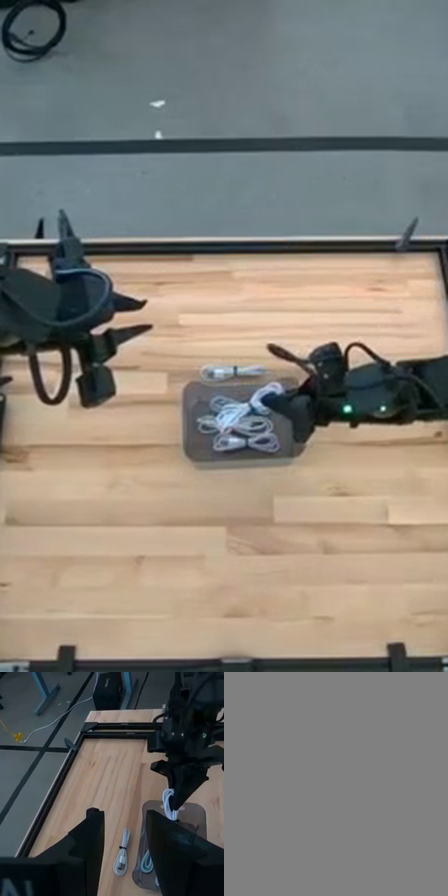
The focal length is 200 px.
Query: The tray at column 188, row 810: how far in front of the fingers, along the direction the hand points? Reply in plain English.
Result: Something like 12.8 in.
